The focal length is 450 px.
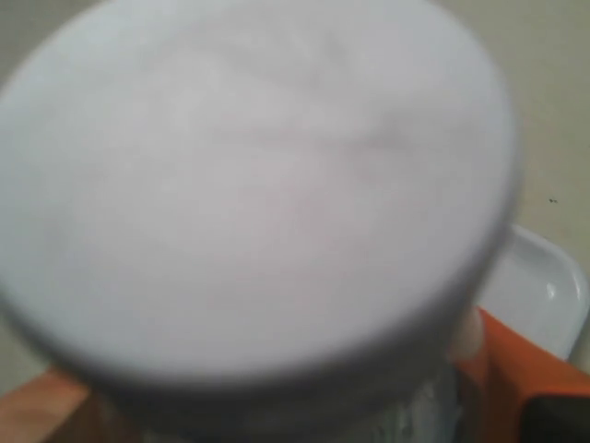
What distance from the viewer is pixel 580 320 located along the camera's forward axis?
0.23 m

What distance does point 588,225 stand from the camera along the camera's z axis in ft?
0.85

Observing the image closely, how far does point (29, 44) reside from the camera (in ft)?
1.25

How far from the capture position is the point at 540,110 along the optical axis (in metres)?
0.31

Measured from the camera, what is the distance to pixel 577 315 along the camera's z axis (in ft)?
0.77

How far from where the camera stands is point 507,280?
0.25 meters

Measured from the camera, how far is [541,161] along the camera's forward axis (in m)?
0.29

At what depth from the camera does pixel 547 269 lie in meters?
0.25

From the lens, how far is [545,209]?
0.27 meters
